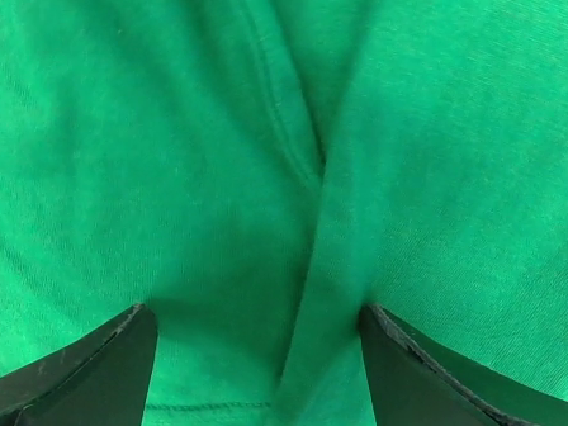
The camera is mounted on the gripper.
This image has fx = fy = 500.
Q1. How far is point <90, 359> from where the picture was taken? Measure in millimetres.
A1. 96

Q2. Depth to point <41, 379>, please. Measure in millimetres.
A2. 84

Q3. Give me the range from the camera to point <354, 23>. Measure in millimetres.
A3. 120

